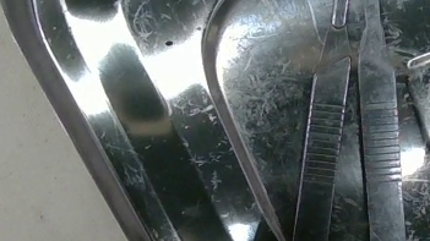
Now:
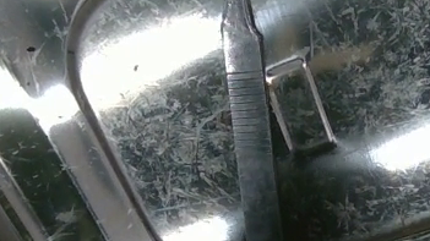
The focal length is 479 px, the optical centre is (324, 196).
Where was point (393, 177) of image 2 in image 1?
out of view
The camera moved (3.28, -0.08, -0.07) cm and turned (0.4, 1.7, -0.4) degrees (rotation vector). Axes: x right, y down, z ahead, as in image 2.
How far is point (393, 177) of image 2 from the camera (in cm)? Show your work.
In image 1: out of view, so can't triangulate
Depth by eye ≈ 13.6 cm
